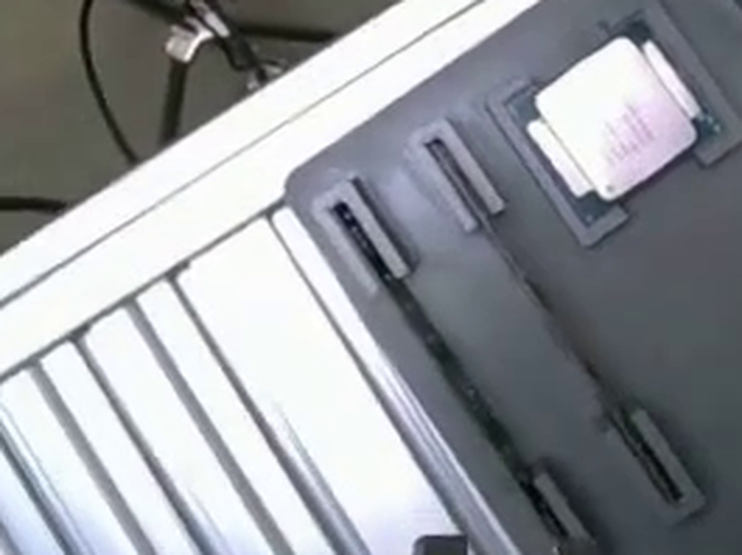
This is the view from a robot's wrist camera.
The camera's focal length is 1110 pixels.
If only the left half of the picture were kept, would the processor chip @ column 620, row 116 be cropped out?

yes

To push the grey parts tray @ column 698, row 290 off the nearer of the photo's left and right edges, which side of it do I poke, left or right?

left

